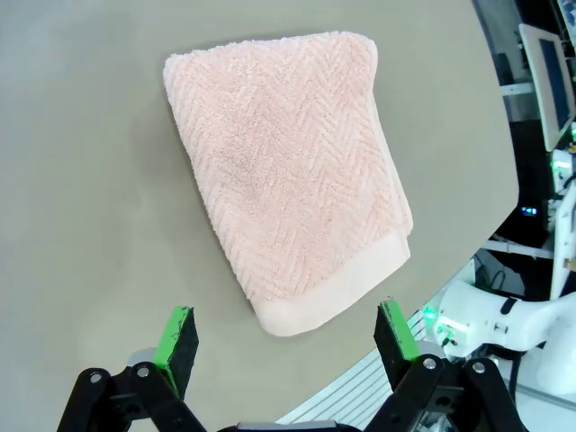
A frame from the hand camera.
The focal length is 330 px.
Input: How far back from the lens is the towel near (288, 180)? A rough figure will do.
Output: 10 inches from the camera.
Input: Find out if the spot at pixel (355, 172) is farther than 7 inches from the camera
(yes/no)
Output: yes
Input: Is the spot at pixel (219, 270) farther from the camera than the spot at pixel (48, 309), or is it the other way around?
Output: The spot at pixel (219, 270), by depth.
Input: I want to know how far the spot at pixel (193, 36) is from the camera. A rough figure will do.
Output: Close to 10 inches.
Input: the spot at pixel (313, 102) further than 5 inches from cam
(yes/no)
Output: yes
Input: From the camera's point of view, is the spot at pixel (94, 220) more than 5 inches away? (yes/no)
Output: yes
